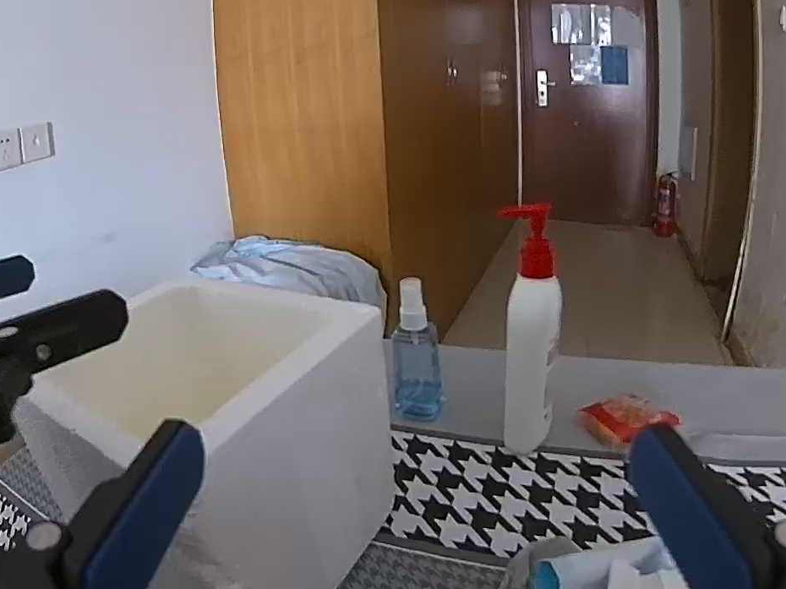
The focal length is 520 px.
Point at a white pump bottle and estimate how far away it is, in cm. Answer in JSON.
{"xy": [532, 344], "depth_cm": 36.9}
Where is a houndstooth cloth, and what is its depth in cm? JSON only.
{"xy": [483, 492], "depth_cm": 36.6}
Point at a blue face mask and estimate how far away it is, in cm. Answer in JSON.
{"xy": [593, 572], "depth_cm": 21.7}
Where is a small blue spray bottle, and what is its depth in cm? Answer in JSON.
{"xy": [416, 352], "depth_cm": 44.0}
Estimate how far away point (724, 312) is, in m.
2.187
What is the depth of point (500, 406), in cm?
47.2
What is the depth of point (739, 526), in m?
0.066
